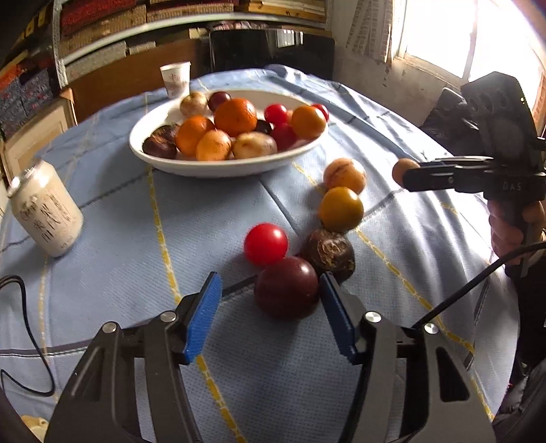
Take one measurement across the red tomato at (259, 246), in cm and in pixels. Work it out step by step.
Actual span ≈ 3.1 cm
Opposite edges: (244, 253), (286, 235)
Span in the image = √((286 − 244)² + (253 − 235)²) = 46 px
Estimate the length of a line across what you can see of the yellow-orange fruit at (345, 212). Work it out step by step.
Actual span ≈ 3.6 cm
Opposite edges: (321, 200), (361, 221)
Span in the image = √((361 − 321)² + (221 − 200)²) = 45 px
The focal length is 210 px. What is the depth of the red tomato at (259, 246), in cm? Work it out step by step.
Depth = focal length × actual span / span in the image = 210 × 3.1 / 46 = 14.2 cm
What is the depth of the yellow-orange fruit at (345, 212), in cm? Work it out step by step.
Depth = focal length × actual span / span in the image = 210 × 3.6 / 45 = 16.8 cm
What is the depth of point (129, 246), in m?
0.151
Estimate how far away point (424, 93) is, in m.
0.896
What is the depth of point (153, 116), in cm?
24.6
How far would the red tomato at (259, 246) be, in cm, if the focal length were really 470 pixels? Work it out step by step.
Depth = focal length × actual span / span in the image = 470 × 3.1 / 46 = 31.7 cm
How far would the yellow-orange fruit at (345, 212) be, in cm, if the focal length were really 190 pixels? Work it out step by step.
Depth = focal length × actual span / span in the image = 190 × 3.6 / 45 = 15.2 cm
